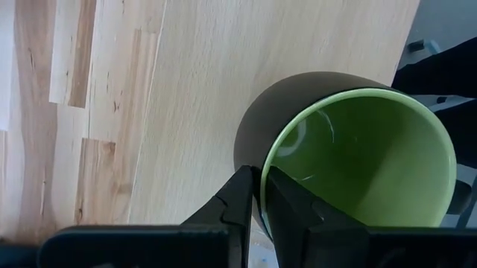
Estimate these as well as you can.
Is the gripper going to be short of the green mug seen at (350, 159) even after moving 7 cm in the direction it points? no
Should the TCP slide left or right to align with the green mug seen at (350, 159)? For the green mug seen at (350, 159), it's right.
